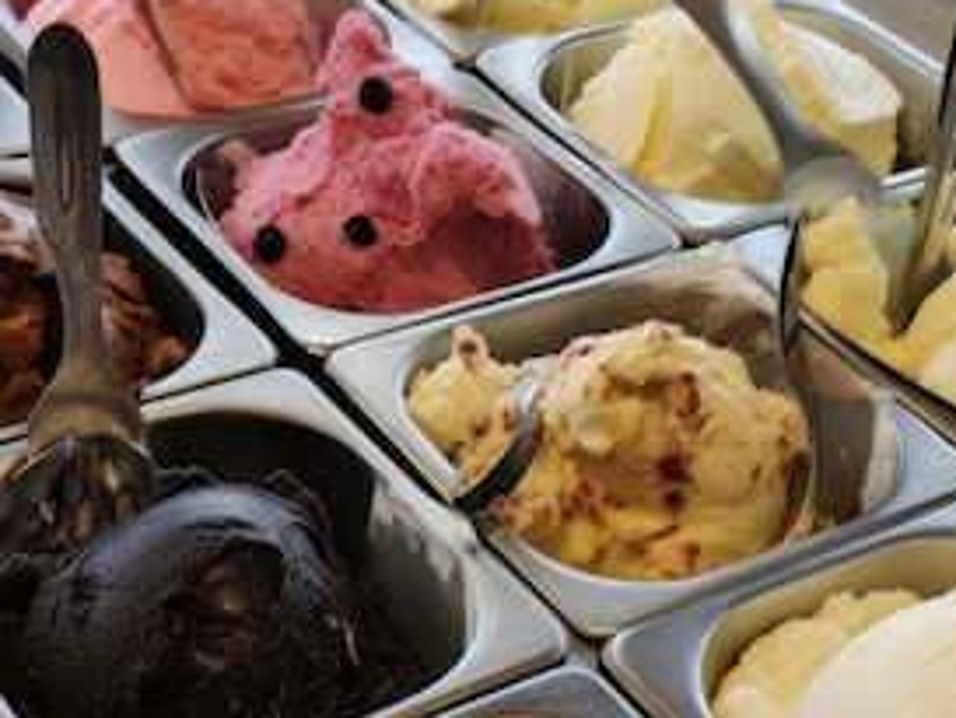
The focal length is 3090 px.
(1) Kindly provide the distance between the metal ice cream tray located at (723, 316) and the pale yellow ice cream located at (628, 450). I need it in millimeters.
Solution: 87 millimeters.
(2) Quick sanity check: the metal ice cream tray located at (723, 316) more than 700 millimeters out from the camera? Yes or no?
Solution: Yes.
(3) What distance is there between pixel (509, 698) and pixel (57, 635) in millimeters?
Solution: 115 millimeters.
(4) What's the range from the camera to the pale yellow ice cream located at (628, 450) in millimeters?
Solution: 835 millimeters.
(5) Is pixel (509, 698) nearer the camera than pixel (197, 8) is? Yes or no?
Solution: Yes.
